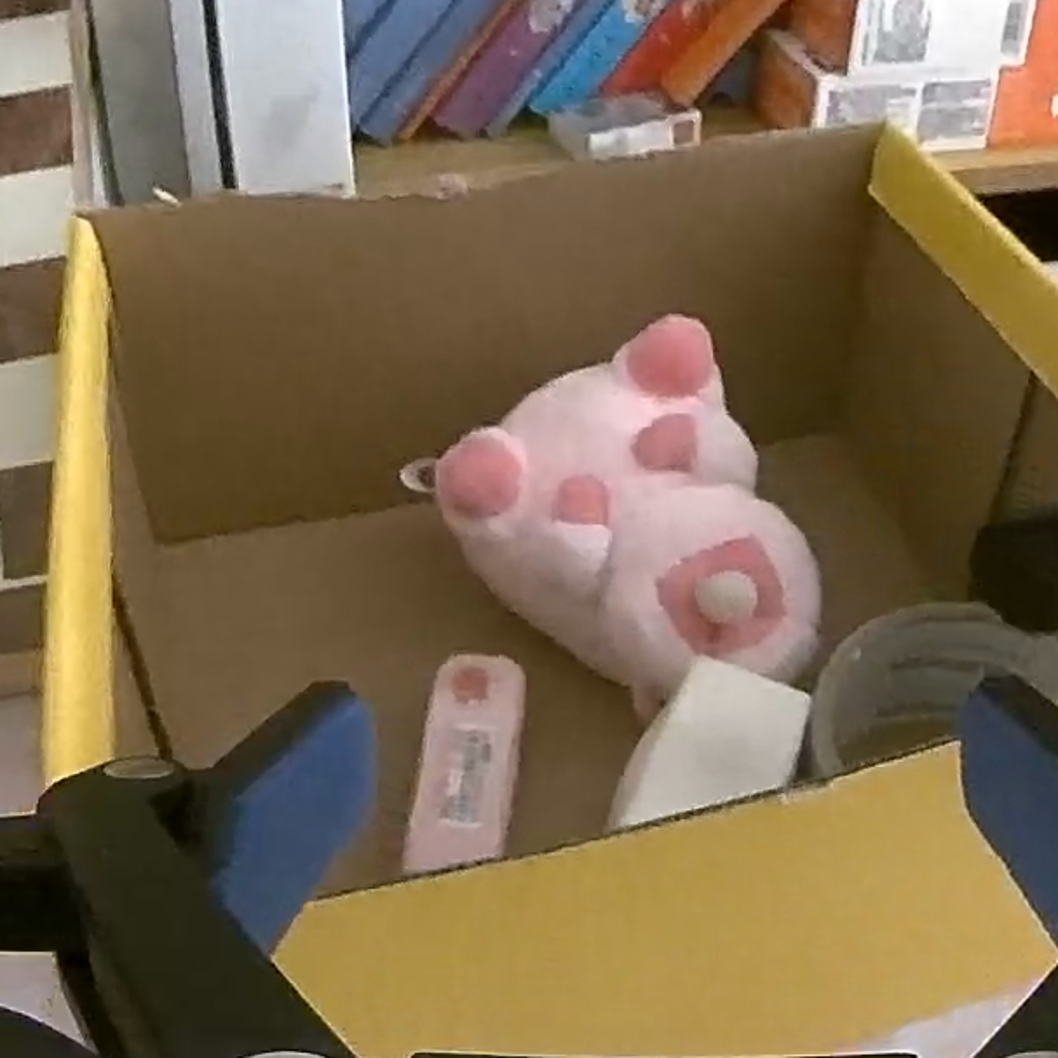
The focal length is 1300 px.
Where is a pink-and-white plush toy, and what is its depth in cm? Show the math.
Position in the image: (612, 511)
Endpoints: (510, 606), (753, 485)
Size in pixels = sqrt((753 - 510)^2 + (606 - 485)^2) = 271 px
Physical size: about 7.1 cm
Depth = focal length * physical size / size in pixels = 1300 * 7.1 / 271 = 34.1 cm
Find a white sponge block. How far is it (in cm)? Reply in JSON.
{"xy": [729, 731], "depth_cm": 28.9}
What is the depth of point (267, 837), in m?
0.106
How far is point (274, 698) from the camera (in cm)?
34.6
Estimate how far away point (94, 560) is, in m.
0.235
